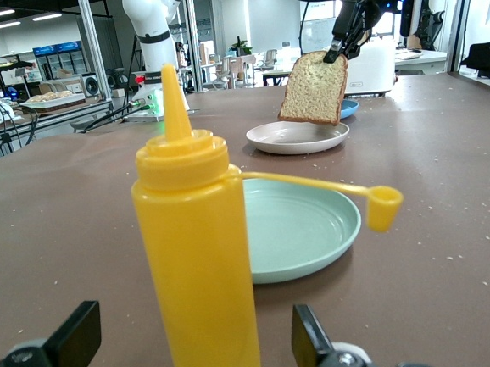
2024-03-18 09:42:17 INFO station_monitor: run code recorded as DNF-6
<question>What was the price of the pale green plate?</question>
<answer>The photograph does not indicate this.</answer>
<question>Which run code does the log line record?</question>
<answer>DNF-6</answer>
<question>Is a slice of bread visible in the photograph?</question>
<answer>Yes, a slice of bread is visible.</answer>
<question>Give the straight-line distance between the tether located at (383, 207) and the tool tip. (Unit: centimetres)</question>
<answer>That's about 10.4 centimeters.</answer>
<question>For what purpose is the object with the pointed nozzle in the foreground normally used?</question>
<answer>It is normally used to store and dispense condiments or sauces.</answer>
